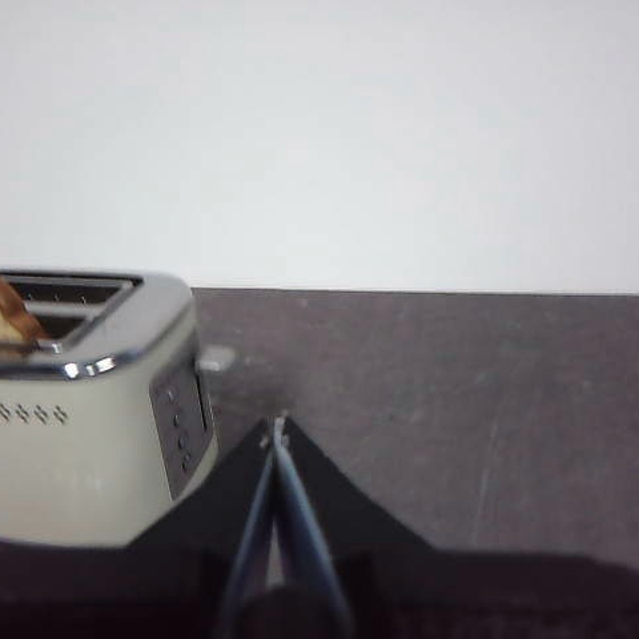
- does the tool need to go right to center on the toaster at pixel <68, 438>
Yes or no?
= No.
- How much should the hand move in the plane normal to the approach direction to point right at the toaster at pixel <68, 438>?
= Left by 135 millimeters, then down by 143 millimeters.
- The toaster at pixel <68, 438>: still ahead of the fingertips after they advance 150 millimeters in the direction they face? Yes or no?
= Yes.
